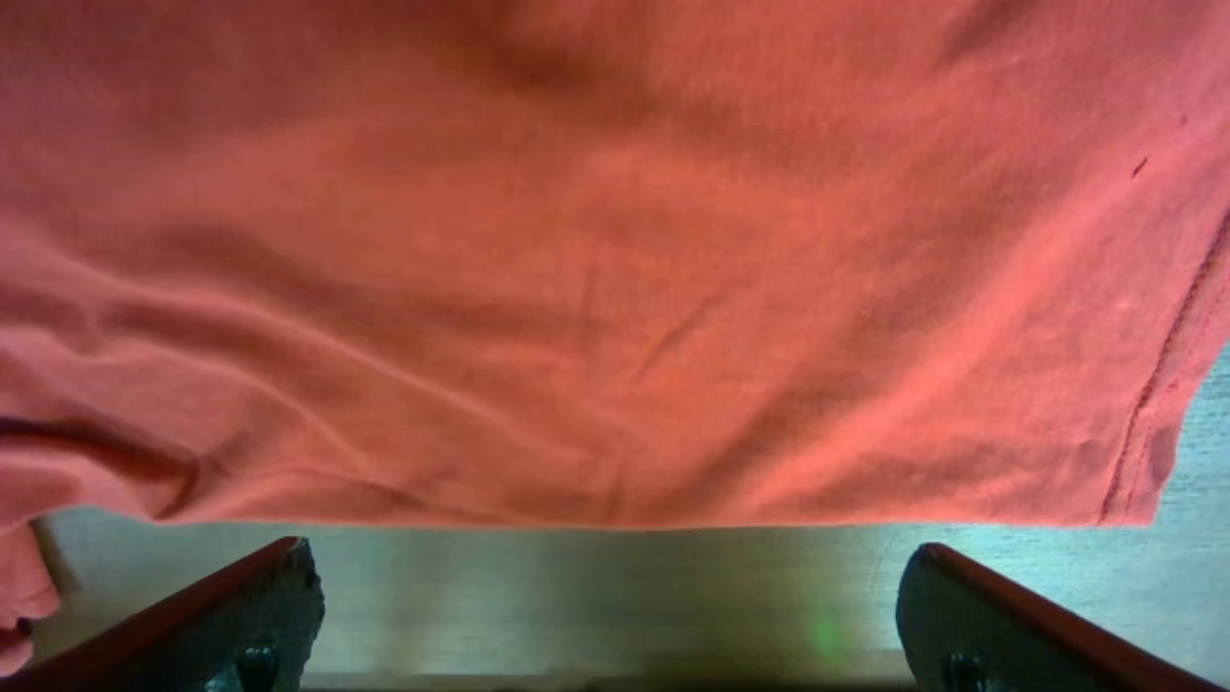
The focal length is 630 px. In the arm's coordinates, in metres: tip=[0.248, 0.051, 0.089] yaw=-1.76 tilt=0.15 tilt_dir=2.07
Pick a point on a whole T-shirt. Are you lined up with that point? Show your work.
Whole T-shirt: at (569, 262)
Going straight down, the gripper lands at: (651, 293)
Offset right in the picture ≈ -0.024 m
Offset up in the picture ≈ 0.009 m
Picture right, in the arm's axes = (cos(yaw), sin(yaw)) = (cos(-1.76), sin(-1.76)) = (-0.188, -0.982)
Picture up, in the arm's axes = (-sin(yaw), cos(yaw)) = (0.982, -0.188)
Move = offset right × picture right + offset up × picture up = -0.024 × (-0.188, -0.982) + 0.009 × (0.982, -0.188) = (0.013, 0.022) m
Target = tip + move = (0.248, 0.051) + (0.013, 0.022) = (0.261, 0.073) m
Distance to move = √(0.013² + 0.022²) = 0.026 m
Lined up (within 0.02 m)? 0.026 ≥ 0.02, so no
